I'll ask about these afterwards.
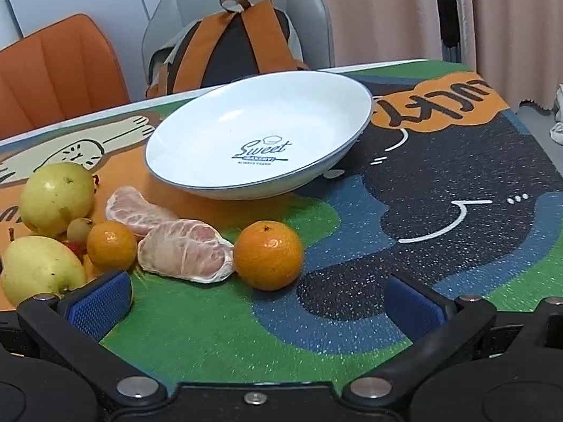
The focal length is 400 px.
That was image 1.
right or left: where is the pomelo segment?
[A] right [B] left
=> B
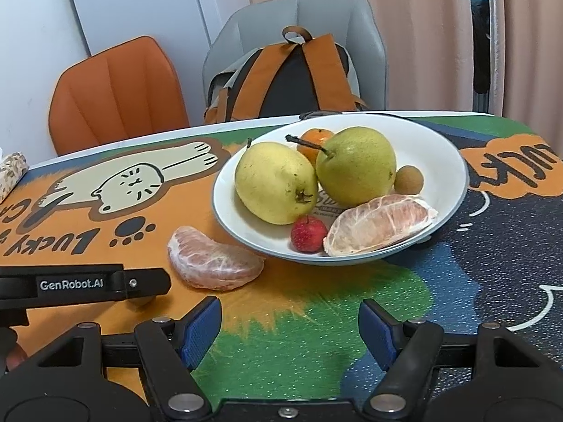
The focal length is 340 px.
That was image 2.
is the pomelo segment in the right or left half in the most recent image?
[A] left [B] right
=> B
